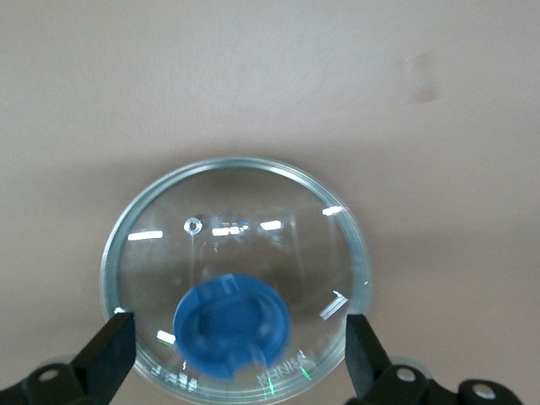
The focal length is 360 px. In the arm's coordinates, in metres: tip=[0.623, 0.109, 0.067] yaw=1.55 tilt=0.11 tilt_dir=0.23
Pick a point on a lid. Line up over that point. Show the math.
Lid: pixel (236, 259)
Spot straight below the gripper: (246, 259)
Offset right in the picture ≈ -0.006 m
Offset up in the picture ≈ 0.000 m
Picture right, in the arm's axes = (cos(yaw), sin(yaw)) = (cos(1.55), sin(1.55)) = (0.021, 1.000)
Picture up, in the arm's axes = (-sin(yaw), cos(yaw)) = (-1.000, 0.021)
Move = offset right · picture right + offset up · picture up = -0.006 · (0.021, 1.000) + 0.000 · (-1.000, 0.021) = (0.000, -0.006) m
New position = tip + move = (0.623, 0.109) + (0.000, -0.006) = (0.623, 0.103) m
Length of the move = √(0.000² + (-0.006)²) = 0.006 m
Already lined up (within 0.02 m)? 0.006 < 0.02, so yes
